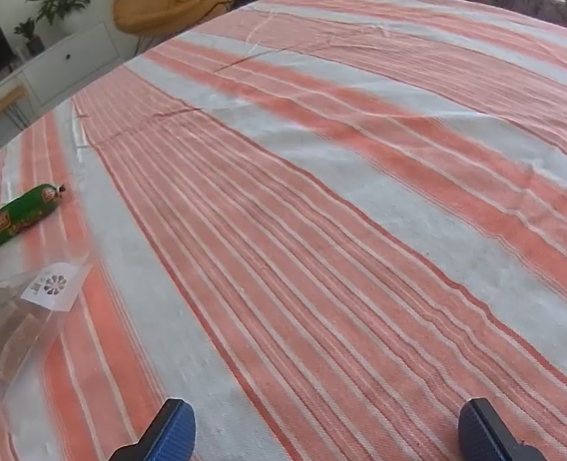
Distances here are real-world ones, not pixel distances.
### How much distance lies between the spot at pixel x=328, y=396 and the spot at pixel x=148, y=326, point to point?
around 9cm

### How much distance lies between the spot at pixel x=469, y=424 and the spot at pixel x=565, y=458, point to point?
around 4cm

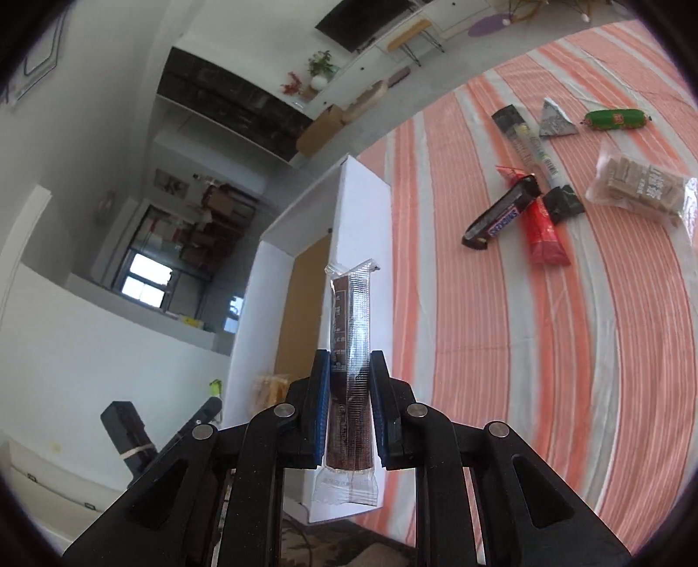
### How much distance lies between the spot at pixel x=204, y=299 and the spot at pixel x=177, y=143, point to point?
around 284cm

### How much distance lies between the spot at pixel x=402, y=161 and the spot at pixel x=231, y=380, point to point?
around 53cm

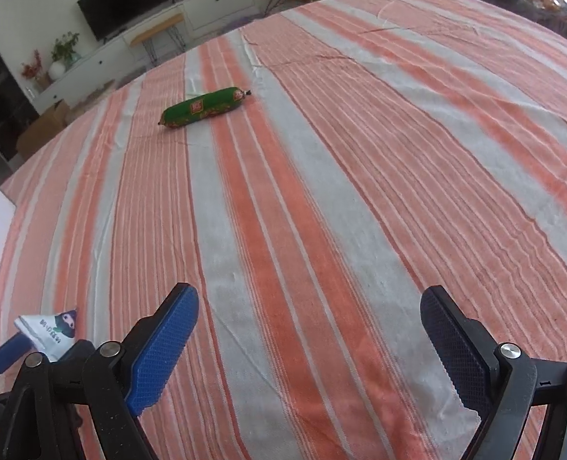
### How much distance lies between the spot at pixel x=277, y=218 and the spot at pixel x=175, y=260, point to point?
around 8cm

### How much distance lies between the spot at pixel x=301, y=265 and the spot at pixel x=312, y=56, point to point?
around 26cm

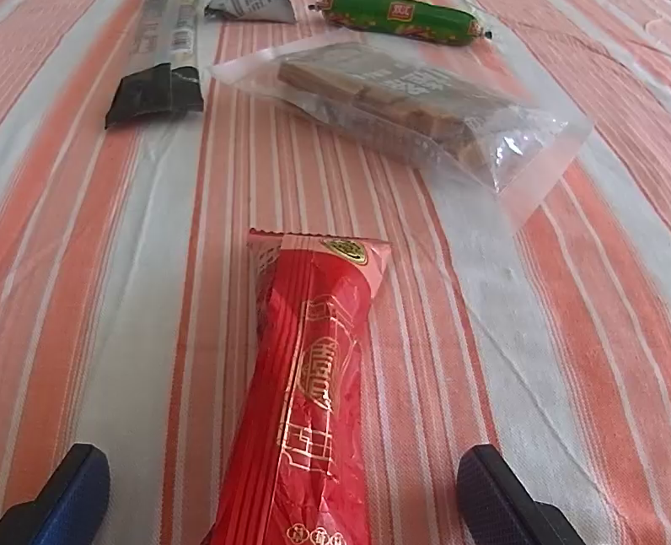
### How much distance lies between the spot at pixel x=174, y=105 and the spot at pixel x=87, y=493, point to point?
around 17cm

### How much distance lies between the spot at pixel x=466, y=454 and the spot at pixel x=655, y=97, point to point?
around 30cm

